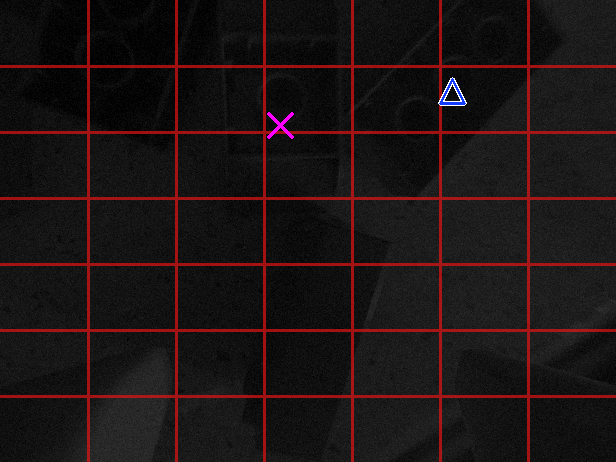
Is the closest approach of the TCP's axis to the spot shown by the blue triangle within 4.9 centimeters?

Nope.

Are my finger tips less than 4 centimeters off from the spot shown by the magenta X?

Nope.

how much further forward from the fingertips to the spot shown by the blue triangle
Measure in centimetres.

4.8 centimeters.

